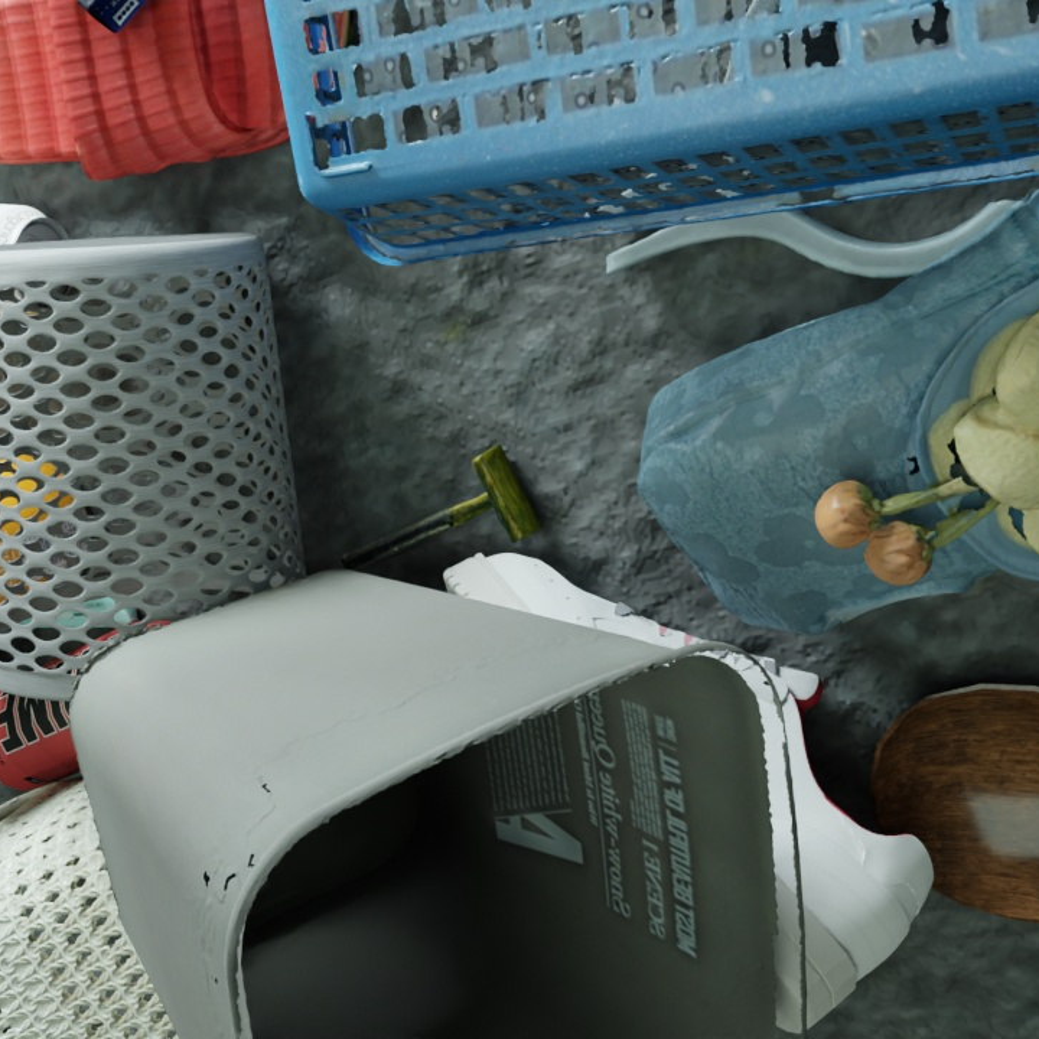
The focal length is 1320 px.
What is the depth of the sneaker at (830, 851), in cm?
55.6
